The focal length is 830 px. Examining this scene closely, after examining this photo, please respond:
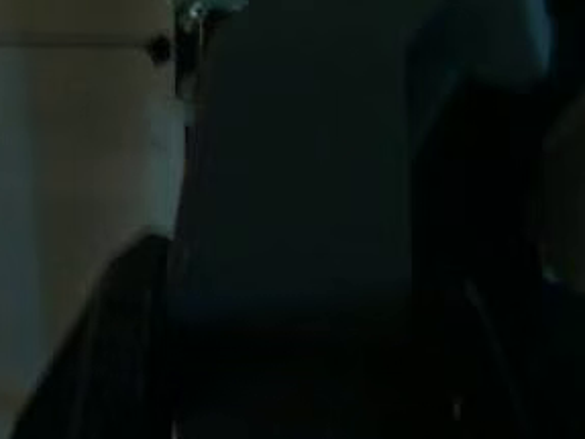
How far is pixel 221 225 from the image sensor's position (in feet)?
0.332

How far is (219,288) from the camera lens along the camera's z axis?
0.096 metres

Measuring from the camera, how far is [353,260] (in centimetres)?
9.8

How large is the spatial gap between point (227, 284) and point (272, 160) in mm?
19

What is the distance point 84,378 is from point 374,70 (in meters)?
0.062

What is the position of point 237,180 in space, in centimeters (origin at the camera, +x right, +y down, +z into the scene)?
(-0.7, -0.5, 10.5)

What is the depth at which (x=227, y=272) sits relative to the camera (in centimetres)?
9.7

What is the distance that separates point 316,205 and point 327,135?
12mm

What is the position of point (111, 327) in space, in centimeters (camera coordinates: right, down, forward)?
(-1.8, 1.1, 8.4)

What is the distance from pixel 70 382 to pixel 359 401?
0.032 metres

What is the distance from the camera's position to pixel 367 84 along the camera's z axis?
0.116m

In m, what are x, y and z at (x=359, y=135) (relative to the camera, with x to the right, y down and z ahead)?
(0.009, -0.011, 0.109)

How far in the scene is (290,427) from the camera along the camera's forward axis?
9.7 cm

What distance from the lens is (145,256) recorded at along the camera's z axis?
3.93 inches

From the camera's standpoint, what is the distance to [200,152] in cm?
10.9

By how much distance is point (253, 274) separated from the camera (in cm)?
9.7
